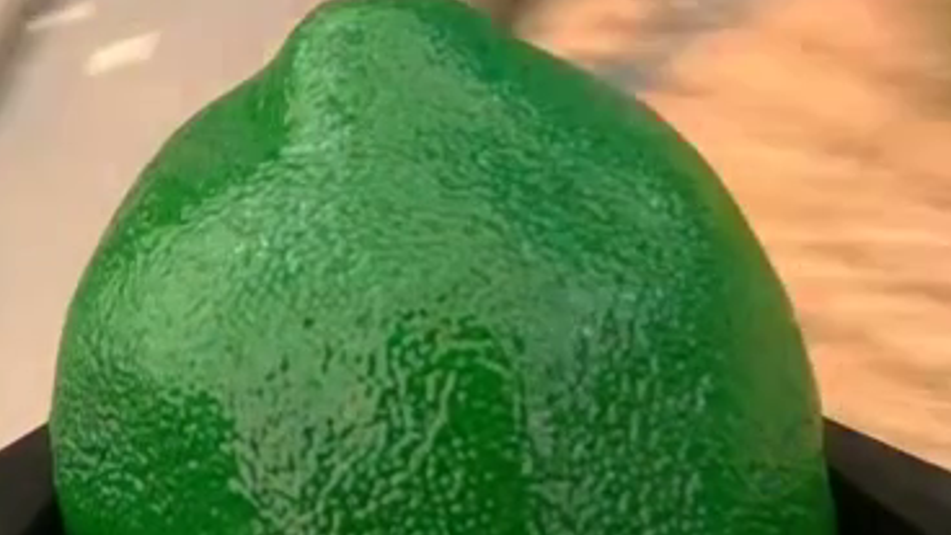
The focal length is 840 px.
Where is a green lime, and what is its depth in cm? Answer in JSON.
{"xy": [440, 373], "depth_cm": 5.9}
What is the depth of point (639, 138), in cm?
7.0
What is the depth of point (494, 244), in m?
0.062
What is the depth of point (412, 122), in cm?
6.7
